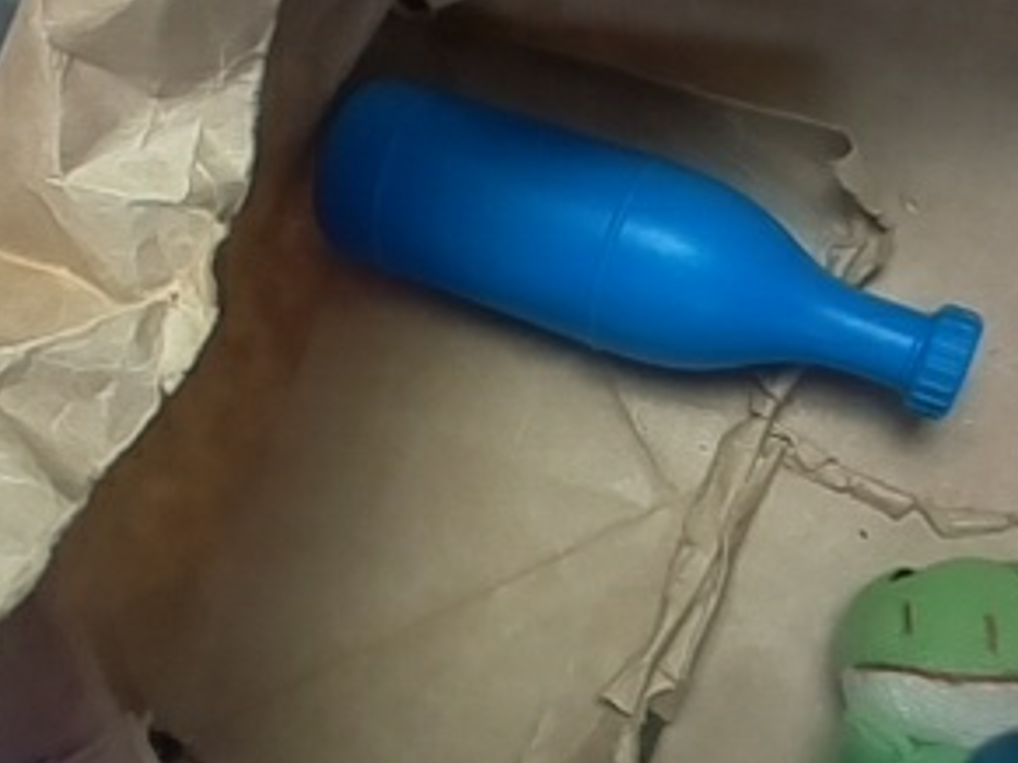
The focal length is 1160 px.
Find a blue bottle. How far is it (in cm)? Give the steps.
Location: (592, 239)
Edges: (323, 152), (967, 367)
Apparent size = sqrt((967 - 323)^2 + (367 - 152)^2) = 679 px
Actual size: about 11.2 cm
Depth = focal length * actual size / apparent size = 1160 * 11.2 / 679 = 19.1 cm
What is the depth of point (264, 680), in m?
0.223
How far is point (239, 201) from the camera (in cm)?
13.0
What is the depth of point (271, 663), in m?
0.223
